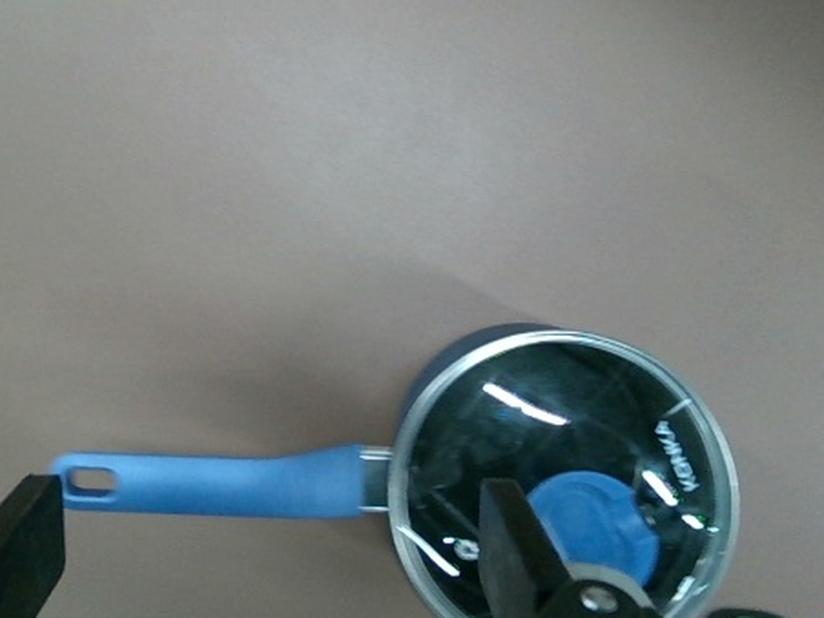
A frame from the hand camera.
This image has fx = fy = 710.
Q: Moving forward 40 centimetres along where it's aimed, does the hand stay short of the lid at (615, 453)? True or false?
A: False.
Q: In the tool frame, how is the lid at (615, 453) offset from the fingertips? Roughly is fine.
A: 16 centimetres right, 7 centimetres down, 19 centimetres forward.
